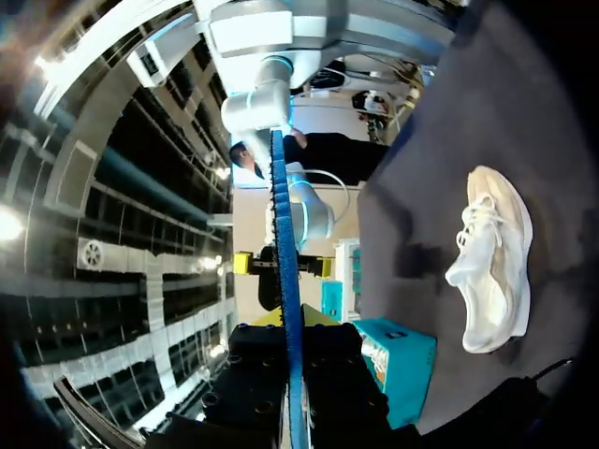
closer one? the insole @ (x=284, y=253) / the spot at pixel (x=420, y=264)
The insole @ (x=284, y=253).
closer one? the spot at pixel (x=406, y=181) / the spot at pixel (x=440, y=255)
The spot at pixel (x=440, y=255).
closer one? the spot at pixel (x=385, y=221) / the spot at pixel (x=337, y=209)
The spot at pixel (x=385, y=221).
